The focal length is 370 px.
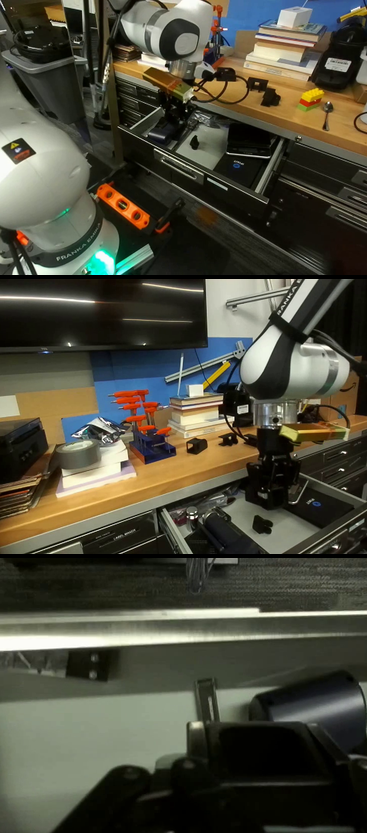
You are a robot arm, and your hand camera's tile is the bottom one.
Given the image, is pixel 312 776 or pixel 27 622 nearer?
pixel 312 776

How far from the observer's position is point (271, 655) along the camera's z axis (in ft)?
1.01

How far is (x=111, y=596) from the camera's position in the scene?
41.87 inches

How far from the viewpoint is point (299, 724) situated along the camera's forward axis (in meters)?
0.16

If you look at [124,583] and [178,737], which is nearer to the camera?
[178,737]

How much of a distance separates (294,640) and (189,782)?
0.23m

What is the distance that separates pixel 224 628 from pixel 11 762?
0.635ft

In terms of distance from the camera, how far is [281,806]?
0.12 metres

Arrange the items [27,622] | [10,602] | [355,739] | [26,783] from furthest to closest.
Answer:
[10,602] → [26,783] → [355,739] → [27,622]

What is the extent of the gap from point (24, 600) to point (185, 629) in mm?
955

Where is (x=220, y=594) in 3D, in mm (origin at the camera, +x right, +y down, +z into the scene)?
(109, -300, 1097)

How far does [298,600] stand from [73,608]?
668 mm

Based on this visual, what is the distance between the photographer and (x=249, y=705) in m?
0.31

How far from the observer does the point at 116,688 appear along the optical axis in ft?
0.96

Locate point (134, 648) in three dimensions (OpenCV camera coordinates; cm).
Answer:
(-3.8, -3.6, 28.9)

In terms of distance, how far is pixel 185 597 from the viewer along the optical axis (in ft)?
3.57

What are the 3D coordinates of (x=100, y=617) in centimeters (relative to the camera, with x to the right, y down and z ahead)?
(-4.7, -4.4, 21.3)

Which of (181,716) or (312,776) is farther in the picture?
(181,716)

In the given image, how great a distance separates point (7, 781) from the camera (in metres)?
0.29

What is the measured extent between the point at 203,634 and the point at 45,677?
0.13m

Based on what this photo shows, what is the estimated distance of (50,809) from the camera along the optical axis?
30.0 cm

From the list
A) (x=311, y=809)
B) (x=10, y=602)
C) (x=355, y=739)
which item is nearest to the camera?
(x=311, y=809)

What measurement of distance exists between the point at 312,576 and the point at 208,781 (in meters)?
1.15
